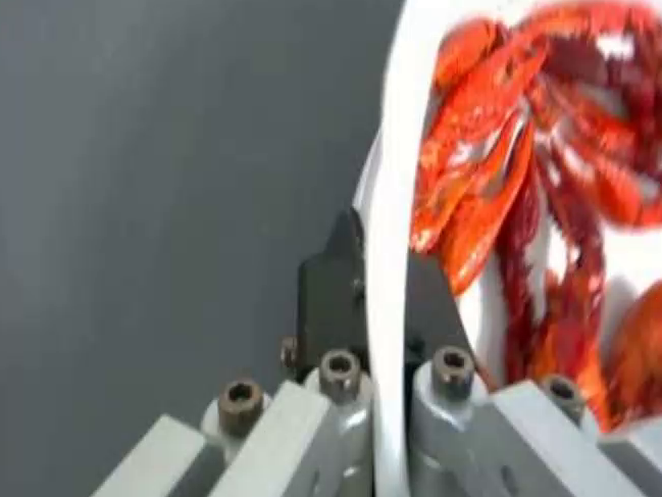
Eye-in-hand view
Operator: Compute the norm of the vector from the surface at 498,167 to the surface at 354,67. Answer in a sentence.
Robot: Measured in 3D, the distance from the surface at 498,167 to the surface at 354,67 is 8.2 cm.
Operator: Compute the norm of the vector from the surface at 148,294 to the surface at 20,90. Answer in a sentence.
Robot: Measured in 3D, the distance from the surface at 148,294 to the surface at 20,90 is 7.8 cm.
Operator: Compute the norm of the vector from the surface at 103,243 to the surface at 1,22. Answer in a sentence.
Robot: Measured in 3D, the distance from the surface at 103,243 to the surface at 1,22 is 8.1 cm.
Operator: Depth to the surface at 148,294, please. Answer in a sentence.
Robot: The surface at 148,294 appears at a camera distance of 17.6 cm.
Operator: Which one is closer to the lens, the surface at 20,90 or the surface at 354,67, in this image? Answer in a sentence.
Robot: Looking at the surface at 20,90 and the surface at 354,67, the camera sits closer to the surface at 20,90.
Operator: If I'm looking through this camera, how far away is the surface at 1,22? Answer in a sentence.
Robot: The image puts the surface at 1,22 at a depth of 18.9 cm.
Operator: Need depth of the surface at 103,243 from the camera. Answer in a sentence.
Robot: Looking through the camera, the surface at 103,243 is about 17.7 cm away.
